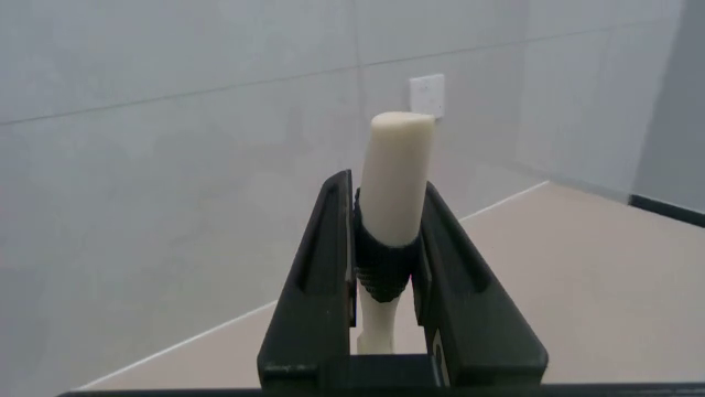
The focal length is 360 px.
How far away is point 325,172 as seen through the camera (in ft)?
1.98

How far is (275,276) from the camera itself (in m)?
0.63
